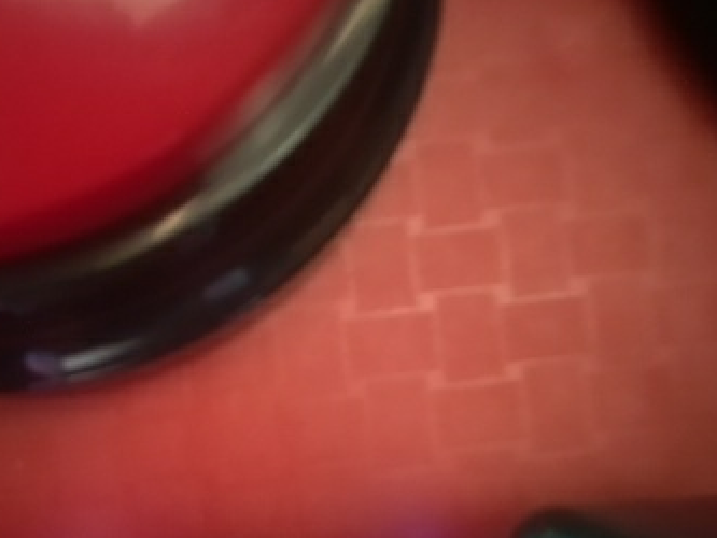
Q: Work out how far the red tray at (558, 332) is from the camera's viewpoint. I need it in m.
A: It's about 0.077 m away.
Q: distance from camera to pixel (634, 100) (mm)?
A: 85 mm.
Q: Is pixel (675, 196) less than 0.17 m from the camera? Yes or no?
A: yes
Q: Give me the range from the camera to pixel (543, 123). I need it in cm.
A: Around 8.2 cm.
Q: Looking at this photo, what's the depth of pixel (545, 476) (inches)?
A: It's roughly 2.9 in from the lens.
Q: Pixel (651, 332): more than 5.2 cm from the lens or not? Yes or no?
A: yes
